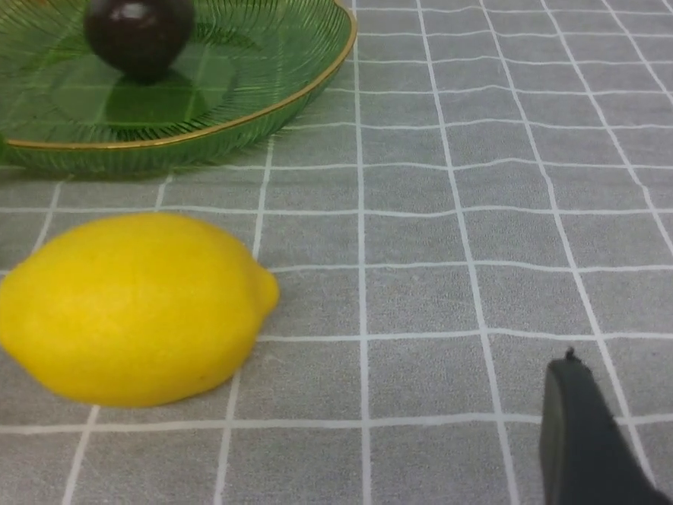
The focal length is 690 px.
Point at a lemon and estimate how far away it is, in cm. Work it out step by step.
Location: (134, 306)
Edges: (136, 214), (136, 406)
Size in the image = 406 - 214 = 192 px
True size: about 6.4 cm
Distance from the camera = focal length * true size / size in the image = 690 * 6.4 / 192 = 23.0 cm
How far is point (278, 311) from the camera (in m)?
0.28
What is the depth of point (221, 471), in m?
0.23
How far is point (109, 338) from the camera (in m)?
0.21
